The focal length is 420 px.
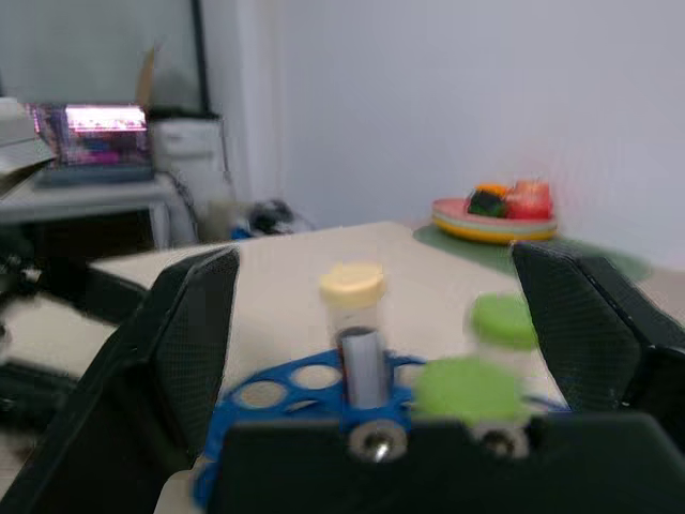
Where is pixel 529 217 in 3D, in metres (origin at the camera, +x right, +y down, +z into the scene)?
(0.294, -0.060, 0.649)

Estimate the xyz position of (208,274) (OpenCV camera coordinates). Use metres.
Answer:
(-0.025, 0.003, 0.083)

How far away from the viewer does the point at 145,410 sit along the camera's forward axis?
2.47 inches

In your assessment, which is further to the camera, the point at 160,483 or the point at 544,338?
the point at 544,338

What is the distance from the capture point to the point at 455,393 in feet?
0.442

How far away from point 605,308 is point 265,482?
2.32 inches

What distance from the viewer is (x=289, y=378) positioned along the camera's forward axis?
0.259 metres

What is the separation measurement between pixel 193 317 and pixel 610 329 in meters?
0.069

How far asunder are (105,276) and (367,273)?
12.9 cm

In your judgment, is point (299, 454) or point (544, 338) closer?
point (299, 454)

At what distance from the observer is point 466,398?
0.132 meters

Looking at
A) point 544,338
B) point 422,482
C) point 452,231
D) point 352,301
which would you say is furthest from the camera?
point 452,231

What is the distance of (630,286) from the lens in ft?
0.230

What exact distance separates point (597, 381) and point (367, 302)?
0.462ft

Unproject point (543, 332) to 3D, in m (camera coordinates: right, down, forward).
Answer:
(0.044, 0.016, 0.091)

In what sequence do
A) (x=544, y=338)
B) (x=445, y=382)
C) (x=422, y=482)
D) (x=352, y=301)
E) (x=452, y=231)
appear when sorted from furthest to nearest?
(x=452, y=231), (x=352, y=301), (x=445, y=382), (x=544, y=338), (x=422, y=482)

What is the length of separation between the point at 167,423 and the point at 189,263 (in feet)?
0.095

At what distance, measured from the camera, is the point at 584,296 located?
0.074 metres

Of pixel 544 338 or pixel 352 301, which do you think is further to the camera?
pixel 352 301

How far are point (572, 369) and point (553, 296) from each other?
1.5 cm

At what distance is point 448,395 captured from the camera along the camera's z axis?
134 millimetres

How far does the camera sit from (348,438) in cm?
4.8

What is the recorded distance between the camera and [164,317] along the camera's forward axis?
0.216 ft
